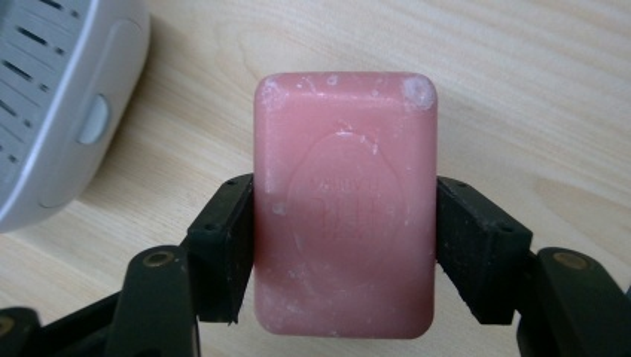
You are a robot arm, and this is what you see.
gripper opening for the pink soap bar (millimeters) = 48
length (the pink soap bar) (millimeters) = 70
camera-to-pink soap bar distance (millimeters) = 83
